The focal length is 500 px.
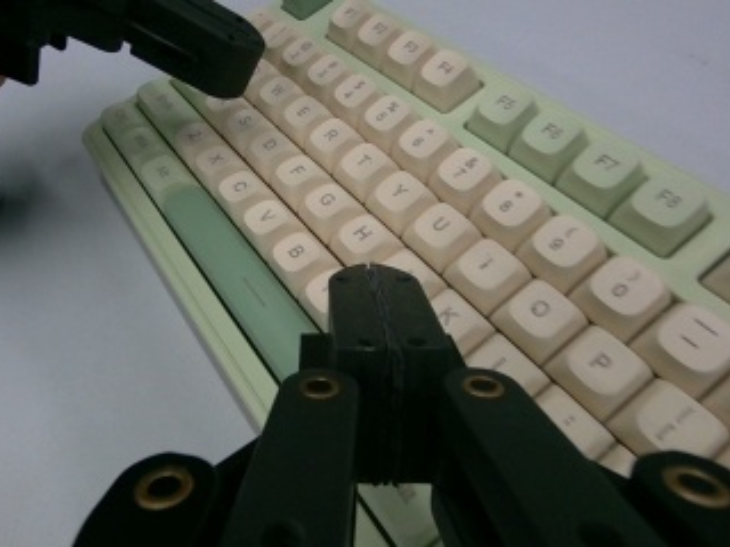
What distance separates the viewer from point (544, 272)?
140mm

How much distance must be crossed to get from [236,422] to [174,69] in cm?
11.8

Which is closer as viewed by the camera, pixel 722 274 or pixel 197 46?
pixel 722 274

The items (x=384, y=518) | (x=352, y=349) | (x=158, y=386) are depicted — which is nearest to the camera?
(x=352, y=349)

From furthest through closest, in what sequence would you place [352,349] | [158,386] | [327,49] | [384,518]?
[327,49], [158,386], [384,518], [352,349]

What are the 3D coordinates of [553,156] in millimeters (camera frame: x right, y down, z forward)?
(56, -35, 154)

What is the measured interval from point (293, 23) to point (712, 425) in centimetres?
21.8

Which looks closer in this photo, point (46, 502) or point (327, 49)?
point (46, 502)

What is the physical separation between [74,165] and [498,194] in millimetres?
208

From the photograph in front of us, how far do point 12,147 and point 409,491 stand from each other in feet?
0.90

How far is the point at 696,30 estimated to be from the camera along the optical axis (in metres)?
0.23

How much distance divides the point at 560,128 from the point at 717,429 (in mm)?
91

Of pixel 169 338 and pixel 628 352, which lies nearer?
pixel 628 352

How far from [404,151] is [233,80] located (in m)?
0.06

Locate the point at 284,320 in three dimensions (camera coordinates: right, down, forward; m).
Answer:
(-0.024, 0.014, 0.144)

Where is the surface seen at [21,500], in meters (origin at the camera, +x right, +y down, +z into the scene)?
(-0.111, 0.074, 0.151)

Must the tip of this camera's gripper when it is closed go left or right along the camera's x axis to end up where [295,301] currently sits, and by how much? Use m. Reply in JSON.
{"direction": "left", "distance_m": 0.021}

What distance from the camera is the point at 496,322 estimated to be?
13.8 centimetres

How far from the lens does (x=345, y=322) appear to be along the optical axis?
0.08m

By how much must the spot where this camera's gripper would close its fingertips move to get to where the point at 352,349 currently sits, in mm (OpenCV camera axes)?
(-2, 5, -38)

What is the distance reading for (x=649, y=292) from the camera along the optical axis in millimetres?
128

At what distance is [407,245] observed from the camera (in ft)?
0.51

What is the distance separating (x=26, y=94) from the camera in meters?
0.28

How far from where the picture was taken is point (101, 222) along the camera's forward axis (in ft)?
0.70

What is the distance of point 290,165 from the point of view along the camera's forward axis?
17.6 centimetres

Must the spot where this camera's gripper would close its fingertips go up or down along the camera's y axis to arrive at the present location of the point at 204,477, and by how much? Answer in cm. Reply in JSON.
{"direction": "down", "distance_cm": 1.7}

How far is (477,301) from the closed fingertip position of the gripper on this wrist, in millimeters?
42
